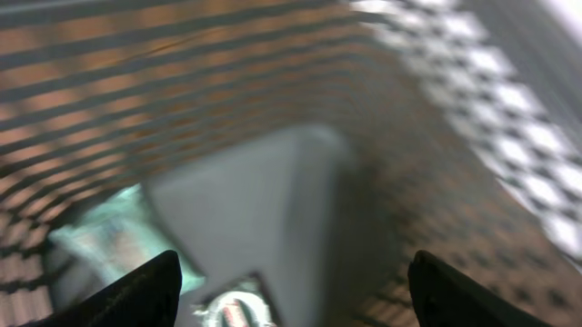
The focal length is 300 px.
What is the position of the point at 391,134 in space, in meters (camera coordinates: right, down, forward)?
(0.109, -0.032, 0.325)

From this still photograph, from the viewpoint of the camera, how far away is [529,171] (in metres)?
0.223

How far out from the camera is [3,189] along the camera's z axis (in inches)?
8.69

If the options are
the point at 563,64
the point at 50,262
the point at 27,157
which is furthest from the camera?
the point at 50,262

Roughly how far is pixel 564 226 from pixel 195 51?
29.5cm

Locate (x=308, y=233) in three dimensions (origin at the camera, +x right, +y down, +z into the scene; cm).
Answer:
(1.9, 8.4, 35.4)

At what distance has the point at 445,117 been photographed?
0.265m

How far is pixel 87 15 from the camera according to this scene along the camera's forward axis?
0.495 feet

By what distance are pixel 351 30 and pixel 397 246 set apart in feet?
0.836

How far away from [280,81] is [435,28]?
14.1 cm

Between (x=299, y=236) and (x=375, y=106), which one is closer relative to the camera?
(x=375, y=106)

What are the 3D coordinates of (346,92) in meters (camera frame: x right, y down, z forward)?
(0.063, -0.083, 0.341)

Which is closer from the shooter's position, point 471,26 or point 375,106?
point 471,26

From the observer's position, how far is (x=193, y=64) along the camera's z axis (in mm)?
214

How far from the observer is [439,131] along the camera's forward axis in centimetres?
27.4

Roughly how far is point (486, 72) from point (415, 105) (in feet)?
0.231

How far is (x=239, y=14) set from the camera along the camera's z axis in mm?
198

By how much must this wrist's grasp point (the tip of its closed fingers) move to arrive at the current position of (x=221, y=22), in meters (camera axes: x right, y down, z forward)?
(-0.047, -0.128, 0.101)

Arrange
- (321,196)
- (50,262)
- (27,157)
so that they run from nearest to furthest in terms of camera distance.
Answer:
1. (27,157)
2. (50,262)
3. (321,196)

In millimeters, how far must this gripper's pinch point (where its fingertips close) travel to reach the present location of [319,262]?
264

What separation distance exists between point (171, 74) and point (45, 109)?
80mm

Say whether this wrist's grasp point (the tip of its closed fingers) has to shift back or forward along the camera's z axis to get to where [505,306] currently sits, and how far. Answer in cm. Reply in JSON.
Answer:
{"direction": "back", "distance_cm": 3.5}

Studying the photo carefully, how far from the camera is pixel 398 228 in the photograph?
365mm

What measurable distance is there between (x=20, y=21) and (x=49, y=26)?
0.010 metres

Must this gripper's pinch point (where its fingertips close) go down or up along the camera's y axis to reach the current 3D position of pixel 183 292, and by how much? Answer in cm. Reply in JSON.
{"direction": "down", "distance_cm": 9.8}

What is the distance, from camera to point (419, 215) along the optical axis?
33.2 cm

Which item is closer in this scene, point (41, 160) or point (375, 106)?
point (41, 160)
